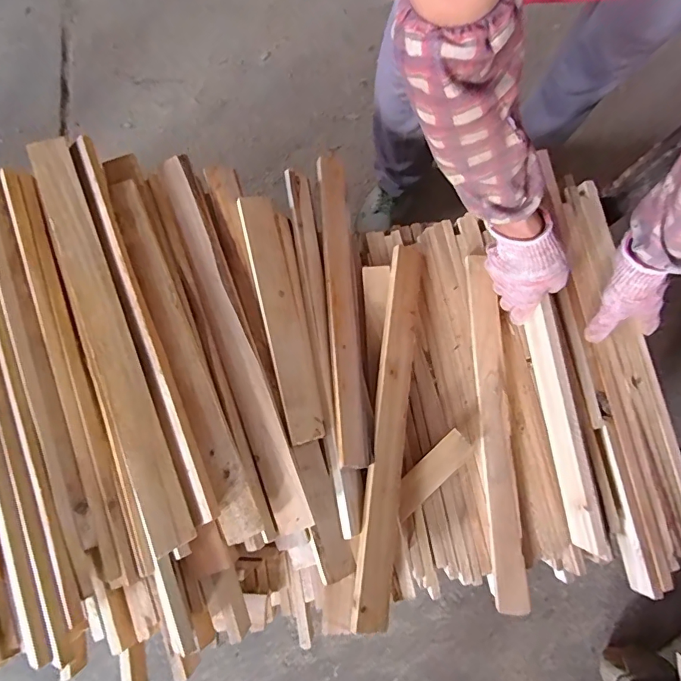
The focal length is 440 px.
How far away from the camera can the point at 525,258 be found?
522 millimetres

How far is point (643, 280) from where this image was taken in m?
0.508

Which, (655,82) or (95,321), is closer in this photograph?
(95,321)

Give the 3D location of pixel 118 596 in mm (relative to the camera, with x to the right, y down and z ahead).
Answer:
(-254, 293, 507)

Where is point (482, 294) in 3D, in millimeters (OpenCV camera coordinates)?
(206, -67, 641)

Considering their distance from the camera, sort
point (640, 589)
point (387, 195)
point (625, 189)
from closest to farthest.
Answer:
point (640, 589) → point (625, 189) → point (387, 195)

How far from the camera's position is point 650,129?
101.6cm

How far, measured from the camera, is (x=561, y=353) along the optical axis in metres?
0.582

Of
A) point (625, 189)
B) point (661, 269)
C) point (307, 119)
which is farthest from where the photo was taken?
point (307, 119)

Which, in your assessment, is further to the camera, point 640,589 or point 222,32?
point 222,32

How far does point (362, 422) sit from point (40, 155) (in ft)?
1.665

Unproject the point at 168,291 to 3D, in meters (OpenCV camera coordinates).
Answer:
(-0.205, -0.058, 0.528)

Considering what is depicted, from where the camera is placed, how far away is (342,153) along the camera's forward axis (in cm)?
100.7

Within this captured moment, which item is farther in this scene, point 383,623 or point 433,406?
point 433,406

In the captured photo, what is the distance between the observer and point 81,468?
18.96 inches

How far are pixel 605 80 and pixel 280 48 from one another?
0.717 metres

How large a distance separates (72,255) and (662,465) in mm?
775

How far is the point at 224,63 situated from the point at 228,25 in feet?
0.325

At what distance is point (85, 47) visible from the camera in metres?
1.037

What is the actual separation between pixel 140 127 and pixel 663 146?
3.288 ft

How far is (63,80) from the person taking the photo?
102.1 cm

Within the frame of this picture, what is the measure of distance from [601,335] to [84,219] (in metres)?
0.666

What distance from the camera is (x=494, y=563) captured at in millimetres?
574
